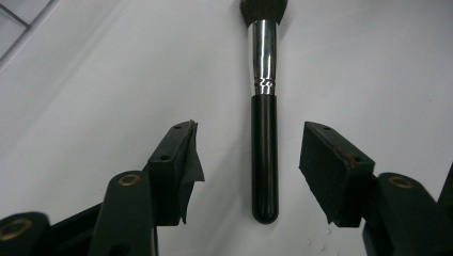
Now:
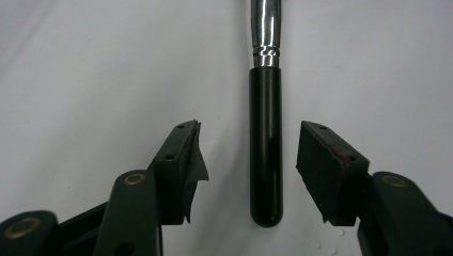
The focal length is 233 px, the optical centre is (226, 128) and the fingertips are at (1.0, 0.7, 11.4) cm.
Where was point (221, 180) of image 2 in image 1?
[225, 185]
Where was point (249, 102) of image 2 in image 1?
[251, 122]
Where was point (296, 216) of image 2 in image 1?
[289, 215]
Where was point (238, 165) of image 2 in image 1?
[241, 173]
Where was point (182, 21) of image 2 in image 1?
[197, 57]
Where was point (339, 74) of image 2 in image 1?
[323, 100]
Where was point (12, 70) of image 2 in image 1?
[60, 94]
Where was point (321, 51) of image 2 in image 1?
[308, 82]
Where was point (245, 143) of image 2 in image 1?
[247, 155]
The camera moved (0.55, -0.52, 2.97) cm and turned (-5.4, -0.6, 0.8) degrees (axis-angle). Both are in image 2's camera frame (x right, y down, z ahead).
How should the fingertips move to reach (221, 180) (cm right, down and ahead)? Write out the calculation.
Match in image 1: (225, 185)
Lens distortion: small
With the camera's turn undone = (225, 185) rotated by (5.4, 0.6, -0.8) degrees = (228, 162)
Disparity in y = 162 - 180 = -18 px
Pixels from centre = 162 - 128 = 34 px
Depth = (focal length * move down - pixels from centre * move ahead) / disparity = (233 * (-0.52) - 34 * 2.97) / (-18) = (-121.16 - 100.98) / (-18) = -222.14 / (-18) = 12.3 cm
Right of the camera = (x - centre x) * depth / focal length = (221 - 226) * 12.3 / 233 = -0.3 cm
Down from the camera = (y - centre y) * depth / focal length = (180 - 128) * 12.3 / 233 = 2.7 cm
Offset = (right, down, depth) - fingertips = (-0.3, 2.7, 12.3) - (1.0, 0.7, 11.4) = (-1.3, 2.0, 0.9) cm
Is that point where the fingertips would close? no
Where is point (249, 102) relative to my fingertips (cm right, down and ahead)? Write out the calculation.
Match in image 1: (251, 122)
Lens distortion: small
With the camera's turn undone = (251, 122) rotated by (5.4, 0.6, -0.8) degrees = (253, 100)
Disparity in x = 253 - 249 = 4 px, too small to triangulate
Estimated depth: about 11.9 cm
Right of the camera = (x - centre x) * depth / focal length = (249 - 226) * 11.9 / 233 = 1.2 cm
Down from the camera = (y - centre y) * depth / focal length = (102 - 128) * 11.9 / 233 = -1.3 cm
Offset = (right, down, depth) - fingertips = (1.2, -1.3, 11.9) - (1.0, 0.7, 11.4) = (0.2, -2.0, 0.5) cm
Is that point where the fingertips would close? maybe
